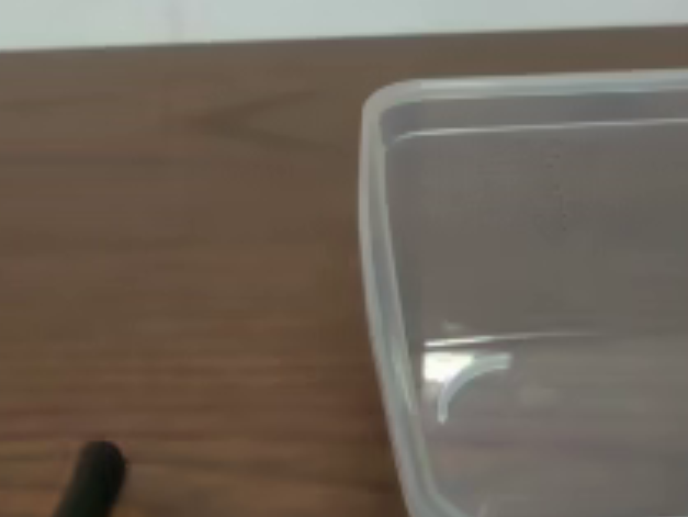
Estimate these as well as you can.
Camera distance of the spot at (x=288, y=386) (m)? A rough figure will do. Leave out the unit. 0.37
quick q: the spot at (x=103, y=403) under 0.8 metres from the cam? yes
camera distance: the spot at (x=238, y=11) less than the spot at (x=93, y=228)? no
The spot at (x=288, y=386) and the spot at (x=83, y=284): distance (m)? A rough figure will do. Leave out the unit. 0.10
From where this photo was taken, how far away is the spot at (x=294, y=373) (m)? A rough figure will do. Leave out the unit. 0.38
